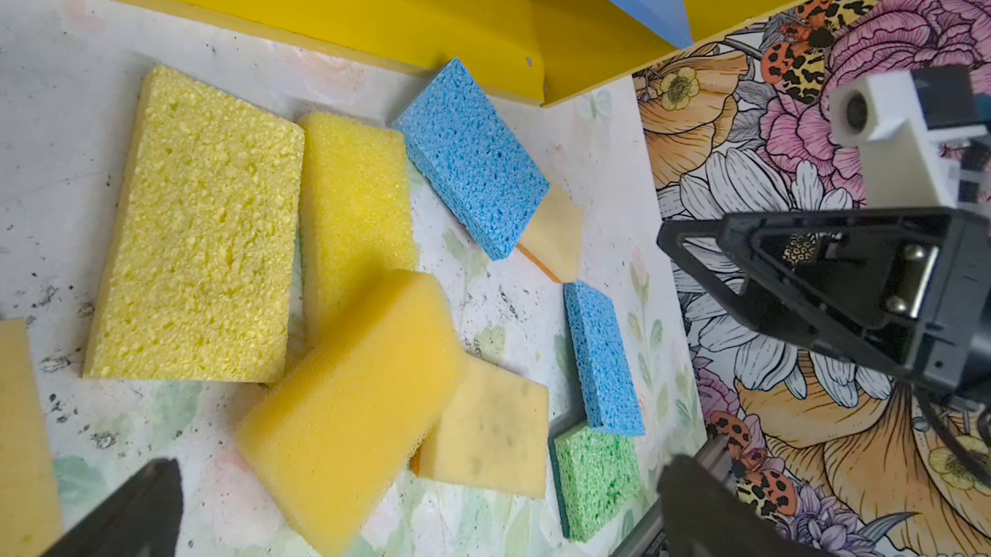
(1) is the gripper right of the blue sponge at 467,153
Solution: no
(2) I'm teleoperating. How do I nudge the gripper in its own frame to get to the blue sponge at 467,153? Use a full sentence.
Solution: In the gripper's own frame, the offset from the fingertips to the blue sponge at 467,153 is 3.5 cm to the right, 3.6 cm down and 26.6 cm forward.
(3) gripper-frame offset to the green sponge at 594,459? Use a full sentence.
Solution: In the end effector's own frame, reaching the green sponge at 594,459 takes a move of 14.3 cm to the right, 26.4 cm down and 21.0 cm forward.
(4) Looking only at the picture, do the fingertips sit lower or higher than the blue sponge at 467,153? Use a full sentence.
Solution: The fingertips are lower in the picture.
